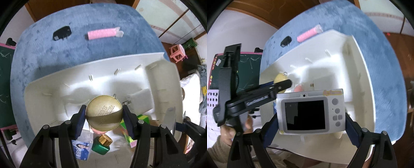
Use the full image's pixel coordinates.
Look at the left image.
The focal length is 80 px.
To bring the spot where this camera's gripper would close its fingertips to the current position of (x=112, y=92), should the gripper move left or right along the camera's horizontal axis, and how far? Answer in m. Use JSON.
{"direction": "right", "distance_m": 0.021}

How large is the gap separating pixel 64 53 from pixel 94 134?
0.223 meters

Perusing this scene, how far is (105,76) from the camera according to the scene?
183 mm

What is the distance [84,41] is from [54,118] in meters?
0.218

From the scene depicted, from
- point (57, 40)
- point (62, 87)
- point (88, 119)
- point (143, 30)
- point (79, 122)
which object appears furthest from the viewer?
point (143, 30)

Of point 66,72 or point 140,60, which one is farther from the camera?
point 140,60

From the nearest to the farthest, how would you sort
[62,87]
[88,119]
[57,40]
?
[88,119] < [62,87] < [57,40]

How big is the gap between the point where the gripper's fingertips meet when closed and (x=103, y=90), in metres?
0.059

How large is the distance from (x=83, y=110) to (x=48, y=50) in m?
0.217

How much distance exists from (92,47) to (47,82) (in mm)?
144

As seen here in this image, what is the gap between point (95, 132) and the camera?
0.157 metres

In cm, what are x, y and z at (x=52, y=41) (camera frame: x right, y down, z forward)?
(-16.1, -14.0, 18.4)

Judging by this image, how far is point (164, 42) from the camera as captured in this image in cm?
109.5

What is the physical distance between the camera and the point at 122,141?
0.567 feet

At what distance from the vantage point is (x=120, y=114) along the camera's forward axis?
0.100m

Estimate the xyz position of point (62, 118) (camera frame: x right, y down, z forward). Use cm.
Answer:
(-10.1, 7.8, 16.4)

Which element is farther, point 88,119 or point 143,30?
point 143,30

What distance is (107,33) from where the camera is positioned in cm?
18.6

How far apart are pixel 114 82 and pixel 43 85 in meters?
0.153

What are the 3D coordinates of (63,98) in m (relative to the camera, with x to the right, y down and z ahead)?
(-0.095, 0.030, 0.170)

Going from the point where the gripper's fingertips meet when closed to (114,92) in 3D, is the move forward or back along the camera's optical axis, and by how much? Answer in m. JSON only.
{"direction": "forward", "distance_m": 0.055}

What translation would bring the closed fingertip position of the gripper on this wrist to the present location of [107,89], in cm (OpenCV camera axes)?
(1.0, -2.6, 5.4)

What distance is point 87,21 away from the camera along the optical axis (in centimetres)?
20.6

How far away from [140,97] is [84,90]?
0.418ft

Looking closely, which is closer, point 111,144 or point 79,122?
point 79,122

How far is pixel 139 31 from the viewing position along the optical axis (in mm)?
223

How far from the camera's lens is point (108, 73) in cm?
17.4
